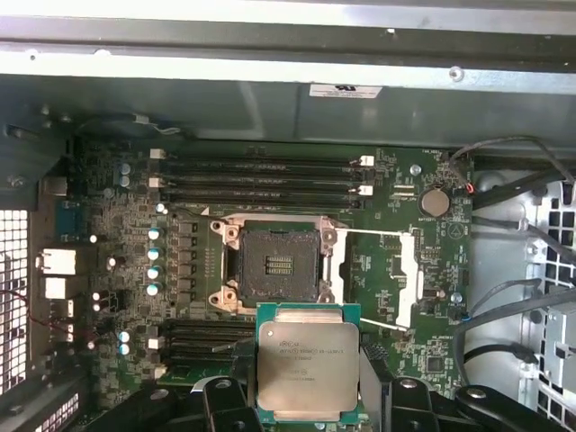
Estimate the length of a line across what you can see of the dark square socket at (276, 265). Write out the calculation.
Actual size ≈ 5.9 cm
Edge pixels: (239, 265), (319, 266)
Apparent size = √((319 - 239)² + (266 - 265)²) = 80 px
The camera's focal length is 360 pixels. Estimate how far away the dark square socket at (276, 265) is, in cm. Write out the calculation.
Depth = focal length · actual size / apparent size = 360 · 5.9 / 80 = 26.6 cm
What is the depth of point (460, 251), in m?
0.269
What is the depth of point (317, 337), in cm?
14.5
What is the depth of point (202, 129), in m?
0.247
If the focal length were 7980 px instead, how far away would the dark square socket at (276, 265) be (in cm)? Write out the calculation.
Depth = focal length · actual size / apparent size = 7980 · 5.9 / 80 = 588.5 cm
